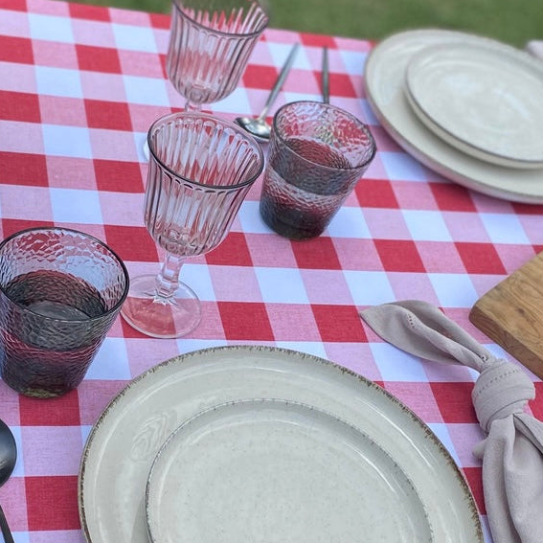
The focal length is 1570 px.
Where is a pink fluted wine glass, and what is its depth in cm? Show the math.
Position in the image: (188, 212)
Endpoints: (151, 337), (213, 117)
Size in pixels = √((213 - 151)² + (337 - 117)²) = 229 px
Actual size ≈ 15.3 cm
Depth = focal length × actual size / size in pixels = 1570 × 15.3 / 229 = 104.9 cm
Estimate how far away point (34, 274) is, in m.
0.985
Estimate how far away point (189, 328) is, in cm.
105.8
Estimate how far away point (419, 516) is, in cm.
95.4
